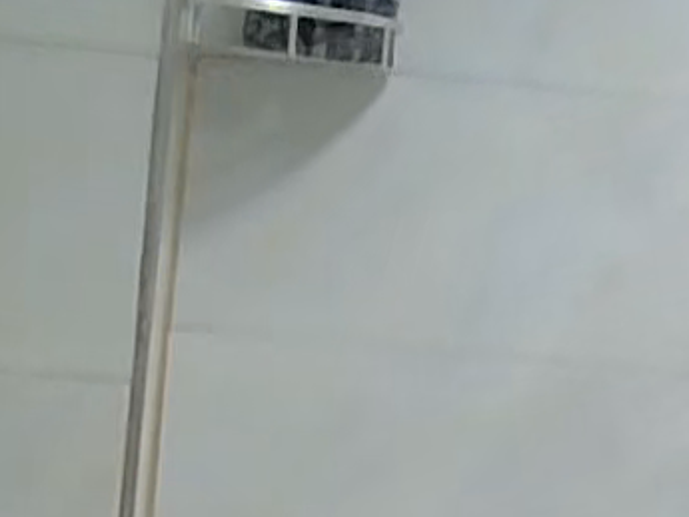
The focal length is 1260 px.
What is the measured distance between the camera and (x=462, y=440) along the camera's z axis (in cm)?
147.6

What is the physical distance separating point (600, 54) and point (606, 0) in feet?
0.192

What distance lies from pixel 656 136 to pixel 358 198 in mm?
334

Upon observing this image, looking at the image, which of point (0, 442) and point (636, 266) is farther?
point (636, 266)

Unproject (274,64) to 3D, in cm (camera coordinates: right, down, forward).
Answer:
(-6.9, -19.1, 123.6)

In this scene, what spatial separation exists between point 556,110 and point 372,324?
0.314m

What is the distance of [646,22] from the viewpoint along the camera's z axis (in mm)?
1354

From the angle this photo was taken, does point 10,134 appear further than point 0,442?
Yes

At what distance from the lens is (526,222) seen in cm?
142.0

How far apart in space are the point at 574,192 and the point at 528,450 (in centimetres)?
30.6

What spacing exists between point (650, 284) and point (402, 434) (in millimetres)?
329

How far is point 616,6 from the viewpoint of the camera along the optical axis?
4.438ft

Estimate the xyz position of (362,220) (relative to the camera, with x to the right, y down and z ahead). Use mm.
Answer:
(20, -42, 1400)

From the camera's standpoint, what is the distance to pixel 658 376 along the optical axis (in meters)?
1.474

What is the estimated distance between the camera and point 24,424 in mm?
1216

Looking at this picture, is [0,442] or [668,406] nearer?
[0,442]

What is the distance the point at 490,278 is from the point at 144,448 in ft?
1.387

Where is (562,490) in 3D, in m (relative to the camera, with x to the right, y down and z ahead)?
(0.252, 0.267, 1.492)

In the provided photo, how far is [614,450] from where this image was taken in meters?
1.488

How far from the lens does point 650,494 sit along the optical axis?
1.498 m

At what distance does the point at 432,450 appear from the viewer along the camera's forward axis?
1.474m
